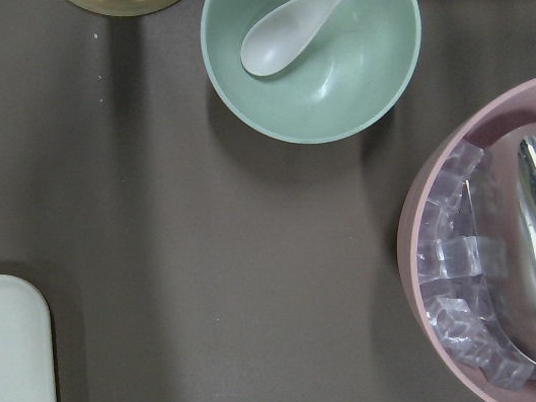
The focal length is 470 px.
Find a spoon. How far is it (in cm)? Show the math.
Pixel: (285, 31)
Edge pixels: (285, 4), (315, 35)
Span in pixels = sqrt((315 - 285)**2 + (35 - 4)**2) = 43 px
Real span ~ 2.9 cm
Depth = focal length * real span / span in pixels = 470 * 2.9 / 43 = 31.7 cm
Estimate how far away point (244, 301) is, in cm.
35.0
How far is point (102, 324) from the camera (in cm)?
35.2
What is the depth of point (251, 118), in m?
0.30
